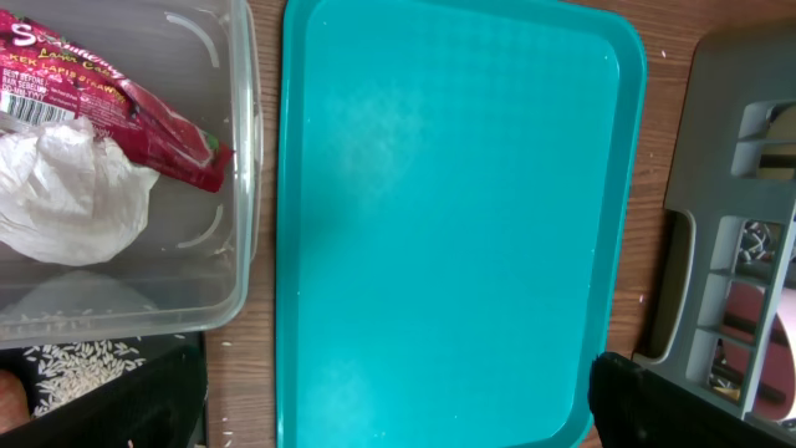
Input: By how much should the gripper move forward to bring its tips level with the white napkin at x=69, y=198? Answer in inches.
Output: 5.0 inches ahead.
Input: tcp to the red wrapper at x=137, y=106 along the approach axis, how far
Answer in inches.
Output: Close to 6.5 inches.
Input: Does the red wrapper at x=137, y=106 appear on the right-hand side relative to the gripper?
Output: no
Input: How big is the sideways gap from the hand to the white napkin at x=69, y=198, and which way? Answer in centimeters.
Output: 17.6 centimeters to the left or so.
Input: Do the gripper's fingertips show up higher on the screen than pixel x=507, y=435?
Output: Yes.
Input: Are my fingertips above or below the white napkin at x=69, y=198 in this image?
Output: In the image, the fingertips are below the white napkin at x=69, y=198.
